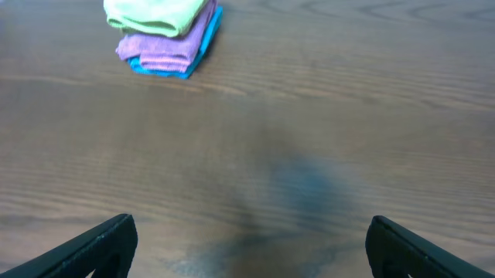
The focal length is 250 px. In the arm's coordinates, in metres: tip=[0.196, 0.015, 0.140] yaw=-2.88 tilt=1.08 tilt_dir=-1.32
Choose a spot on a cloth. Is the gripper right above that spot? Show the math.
Cloth: at (162, 18)
Where the gripper would land: below the picture
Error right in the picture ~ -0.107 m
Error up in the picture ~ 0.277 m
Picture right, in the arm's axes = (cos(yaw), sin(yaw)) = (cos(-2.88), sin(-2.88)) = (-0.966, -0.259)
Picture up, in the arm's axes = (-sin(yaw), cos(yaw)) = (0.259, -0.966)
Move = error right * picture right + error up * picture up = -0.107 * (-0.966, -0.259) + 0.277 * (0.259, -0.966) = (0.175, -0.240) m
Goal = tip + move = (0.196, 0.015) + (0.175, -0.240) = (0.371, -0.225) m
Length of the move = sqrt(0.175**2 + (-0.240)**2) = 0.297 m
Lined up (within 0.02 m)? 0.297 >= 0.02, so no
